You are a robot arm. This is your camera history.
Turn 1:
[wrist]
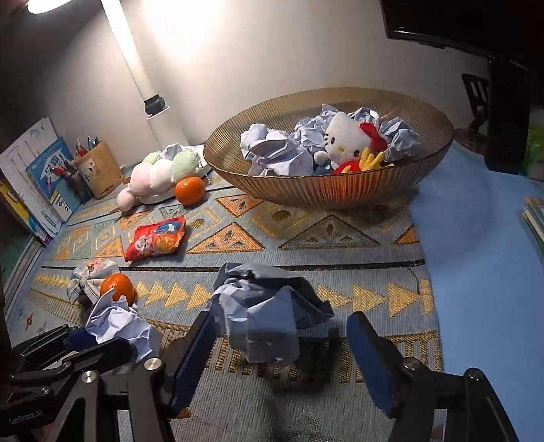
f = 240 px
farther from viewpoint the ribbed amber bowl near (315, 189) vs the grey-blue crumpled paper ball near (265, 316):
The ribbed amber bowl.
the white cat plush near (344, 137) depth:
0.203 metres.
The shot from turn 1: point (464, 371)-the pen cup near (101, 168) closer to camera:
Point (464, 371).
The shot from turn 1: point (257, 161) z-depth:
0.237 metres.
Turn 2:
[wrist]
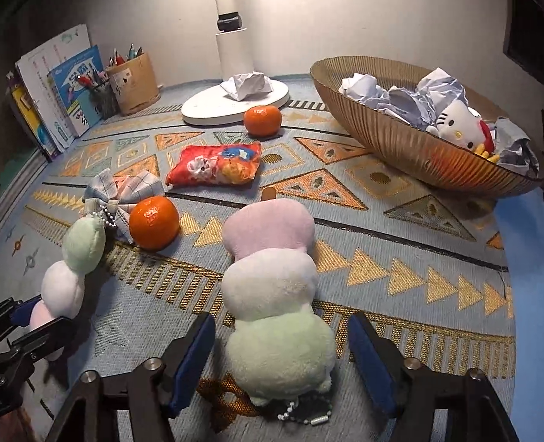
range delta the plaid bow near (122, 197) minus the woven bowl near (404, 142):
0.044 metres.
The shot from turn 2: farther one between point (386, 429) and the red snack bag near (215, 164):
The red snack bag near (215, 164).
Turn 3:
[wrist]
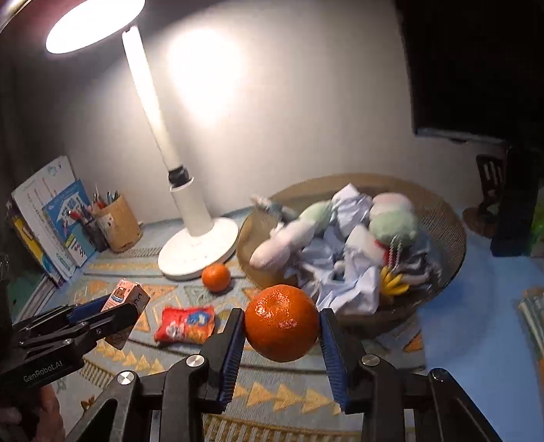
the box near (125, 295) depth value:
0.156 metres.
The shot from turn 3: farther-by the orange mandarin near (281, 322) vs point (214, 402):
0.045 metres.
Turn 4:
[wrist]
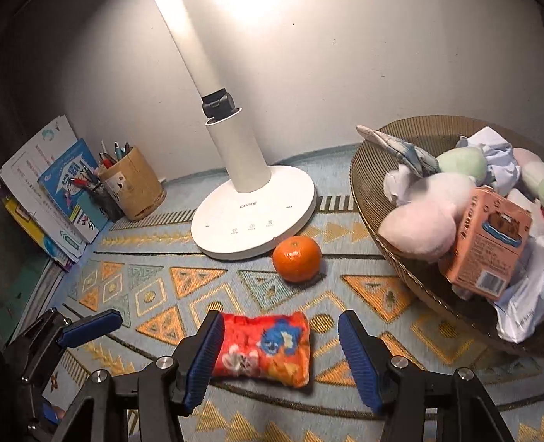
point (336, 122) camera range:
0.286 metres.
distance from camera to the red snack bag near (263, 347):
0.142 metres.
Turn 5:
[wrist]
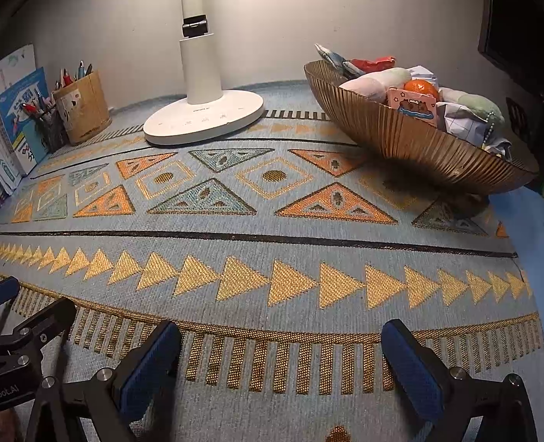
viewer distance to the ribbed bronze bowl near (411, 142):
0.128 metres.
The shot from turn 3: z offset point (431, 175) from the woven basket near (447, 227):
0.106 metres.
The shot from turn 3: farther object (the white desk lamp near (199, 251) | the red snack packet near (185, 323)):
The white desk lamp.
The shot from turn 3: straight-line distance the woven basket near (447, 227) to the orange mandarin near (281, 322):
0.253 metres.
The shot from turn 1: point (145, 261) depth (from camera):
0.249 metres.
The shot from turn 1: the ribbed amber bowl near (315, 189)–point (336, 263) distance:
0.064 metres.
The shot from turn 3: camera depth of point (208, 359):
0.072 metres.
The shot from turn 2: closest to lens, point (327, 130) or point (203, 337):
Point (203, 337).
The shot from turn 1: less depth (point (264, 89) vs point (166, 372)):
Point (166, 372).
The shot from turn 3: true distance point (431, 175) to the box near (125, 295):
0.455 metres.
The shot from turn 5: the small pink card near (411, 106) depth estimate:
0.145 metres.
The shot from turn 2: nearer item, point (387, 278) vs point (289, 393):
Point (289, 393).
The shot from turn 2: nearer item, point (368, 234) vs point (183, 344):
Point (183, 344).
